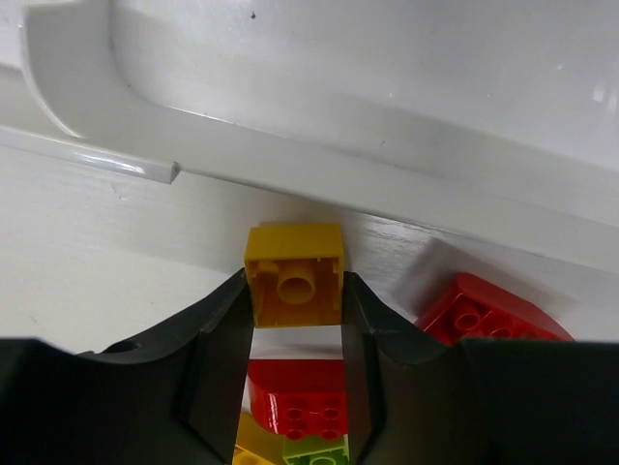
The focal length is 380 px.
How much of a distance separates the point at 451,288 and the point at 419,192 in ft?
0.152

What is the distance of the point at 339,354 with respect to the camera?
7.00 inches

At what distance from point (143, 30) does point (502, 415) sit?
12.0cm

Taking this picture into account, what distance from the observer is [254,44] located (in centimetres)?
10.7

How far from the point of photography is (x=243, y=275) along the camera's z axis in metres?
0.134

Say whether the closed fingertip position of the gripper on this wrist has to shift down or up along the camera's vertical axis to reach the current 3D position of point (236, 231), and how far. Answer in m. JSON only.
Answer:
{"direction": "up", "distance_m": 0.018}

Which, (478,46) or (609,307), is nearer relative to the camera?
(478,46)

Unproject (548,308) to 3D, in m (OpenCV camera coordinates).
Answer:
(0.104, 0.032, 0.164)

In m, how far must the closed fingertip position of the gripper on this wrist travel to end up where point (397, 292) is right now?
0.044

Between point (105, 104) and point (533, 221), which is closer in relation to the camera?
point (105, 104)

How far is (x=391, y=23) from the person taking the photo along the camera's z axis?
0.104 m

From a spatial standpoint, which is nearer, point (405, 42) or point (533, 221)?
point (405, 42)

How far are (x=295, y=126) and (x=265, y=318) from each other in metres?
0.067

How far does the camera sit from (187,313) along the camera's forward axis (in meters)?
0.098

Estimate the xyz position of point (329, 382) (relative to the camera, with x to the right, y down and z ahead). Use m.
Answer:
(0.009, 0.065, 0.170)

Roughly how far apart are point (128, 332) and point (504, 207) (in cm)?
16.2

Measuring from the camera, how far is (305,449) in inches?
7.22

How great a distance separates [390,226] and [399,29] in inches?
2.56

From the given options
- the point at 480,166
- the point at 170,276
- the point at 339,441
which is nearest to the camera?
the point at 480,166

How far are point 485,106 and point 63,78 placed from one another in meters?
0.115

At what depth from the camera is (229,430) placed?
0.103m

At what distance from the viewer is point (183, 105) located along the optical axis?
11.5 centimetres

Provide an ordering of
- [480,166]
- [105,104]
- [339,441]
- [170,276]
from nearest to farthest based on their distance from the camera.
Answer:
[105,104] < [480,166] < [170,276] < [339,441]

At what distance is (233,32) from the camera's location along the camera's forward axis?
10.5cm

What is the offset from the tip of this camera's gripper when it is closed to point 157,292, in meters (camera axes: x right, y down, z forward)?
(-0.057, 0.007, 0.008)

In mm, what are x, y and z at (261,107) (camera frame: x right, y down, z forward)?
(-15, -39, 116)

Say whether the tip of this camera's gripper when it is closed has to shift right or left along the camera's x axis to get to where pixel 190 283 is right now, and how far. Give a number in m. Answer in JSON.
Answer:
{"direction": "left", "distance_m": 0.043}
